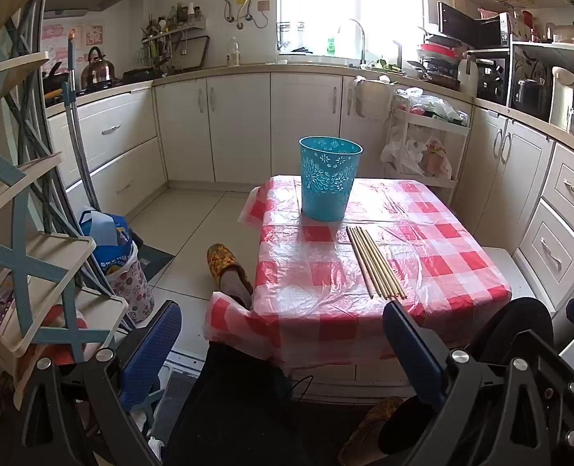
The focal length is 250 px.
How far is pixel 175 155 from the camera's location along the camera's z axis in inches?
58.83

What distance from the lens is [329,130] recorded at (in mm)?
1261

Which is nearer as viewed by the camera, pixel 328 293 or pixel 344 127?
pixel 328 293

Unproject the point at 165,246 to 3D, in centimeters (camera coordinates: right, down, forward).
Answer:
(-60.6, 6.7, 114.5)

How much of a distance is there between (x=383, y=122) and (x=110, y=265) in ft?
4.451

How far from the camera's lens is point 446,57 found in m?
1.005

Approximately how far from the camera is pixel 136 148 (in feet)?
4.042

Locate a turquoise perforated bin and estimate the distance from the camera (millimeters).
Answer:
[330, 178], 483 millimeters

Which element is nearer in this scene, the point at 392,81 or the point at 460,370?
the point at 460,370

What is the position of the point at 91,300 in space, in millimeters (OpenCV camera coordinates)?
(-448, 156, 431)

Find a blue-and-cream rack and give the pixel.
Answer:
(18,212)

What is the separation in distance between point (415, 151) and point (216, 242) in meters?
1.046

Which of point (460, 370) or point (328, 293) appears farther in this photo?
point (328, 293)

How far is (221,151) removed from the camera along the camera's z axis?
143.7 centimetres

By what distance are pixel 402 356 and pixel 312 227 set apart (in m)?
0.444

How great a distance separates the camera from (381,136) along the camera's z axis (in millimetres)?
1206

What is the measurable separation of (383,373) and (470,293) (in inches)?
17.62

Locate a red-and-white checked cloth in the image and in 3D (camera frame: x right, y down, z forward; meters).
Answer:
(465, 261), at (0.377, 0.060, 0.429)

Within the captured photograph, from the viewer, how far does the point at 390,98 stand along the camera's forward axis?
0.956m

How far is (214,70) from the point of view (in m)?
1.141
